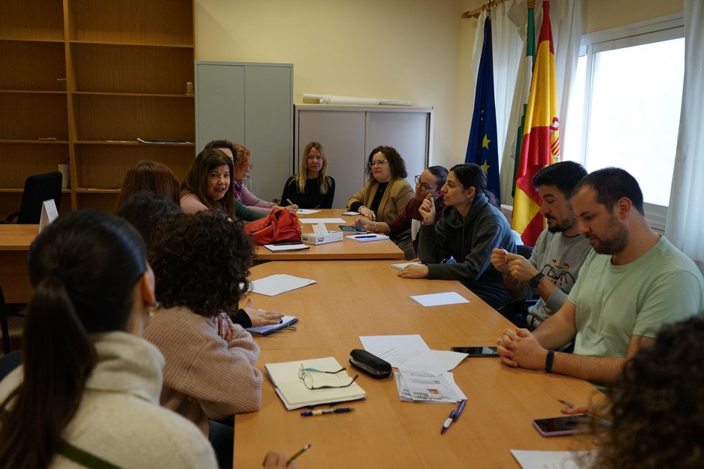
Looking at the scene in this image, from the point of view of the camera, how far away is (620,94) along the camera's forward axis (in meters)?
4.30

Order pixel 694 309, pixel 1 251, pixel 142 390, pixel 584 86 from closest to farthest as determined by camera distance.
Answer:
pixel 142 390 < pixel 694 309 < pixel 1 251 < pixel 584 86

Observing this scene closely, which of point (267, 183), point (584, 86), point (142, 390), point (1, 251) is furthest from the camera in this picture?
point (267, 183)

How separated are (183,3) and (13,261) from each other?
3523 millimetres

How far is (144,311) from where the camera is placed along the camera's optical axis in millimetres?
1060

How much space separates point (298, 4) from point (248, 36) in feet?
2.09

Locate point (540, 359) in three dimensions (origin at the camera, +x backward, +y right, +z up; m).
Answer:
(-1.93, 0.60, -0.40)

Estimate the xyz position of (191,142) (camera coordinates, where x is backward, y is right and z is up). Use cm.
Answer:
(-632, -167, 96)

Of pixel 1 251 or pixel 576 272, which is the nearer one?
pixel 576 272

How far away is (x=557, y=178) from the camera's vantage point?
2.72 meters

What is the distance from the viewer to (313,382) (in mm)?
1772

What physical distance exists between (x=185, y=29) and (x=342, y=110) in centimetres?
180

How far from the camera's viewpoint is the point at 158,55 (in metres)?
6.25

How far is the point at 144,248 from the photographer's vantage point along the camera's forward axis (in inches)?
41.8

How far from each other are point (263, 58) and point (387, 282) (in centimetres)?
413

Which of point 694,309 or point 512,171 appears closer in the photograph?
point 694,309

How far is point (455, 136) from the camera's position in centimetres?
691

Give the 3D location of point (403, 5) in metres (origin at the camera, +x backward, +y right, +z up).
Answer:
(-6.61, 0.56, 2.51)

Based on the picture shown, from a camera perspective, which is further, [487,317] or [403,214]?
[403,214]

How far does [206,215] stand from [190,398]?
1.65 ft

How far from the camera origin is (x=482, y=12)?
597 cm

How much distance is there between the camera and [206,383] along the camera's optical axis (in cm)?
154

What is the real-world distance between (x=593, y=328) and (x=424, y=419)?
0.87 m
